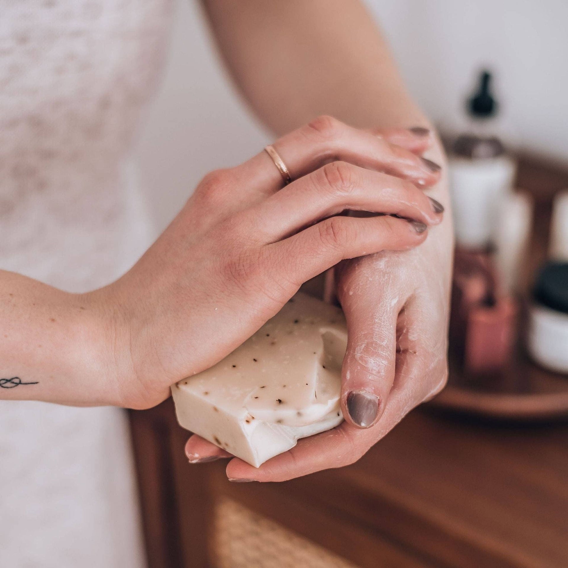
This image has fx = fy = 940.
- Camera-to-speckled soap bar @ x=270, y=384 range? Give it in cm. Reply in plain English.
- About 34.4 cm from the camera.
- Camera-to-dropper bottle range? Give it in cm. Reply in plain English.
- About 61.4 cm from the camera.
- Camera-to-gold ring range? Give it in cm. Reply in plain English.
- About 35.4 cm from the camera.
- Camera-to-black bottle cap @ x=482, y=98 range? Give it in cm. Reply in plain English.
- About 61.1 cm from the camera.
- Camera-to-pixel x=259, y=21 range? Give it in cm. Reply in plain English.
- About 46.9 cm from the camera.
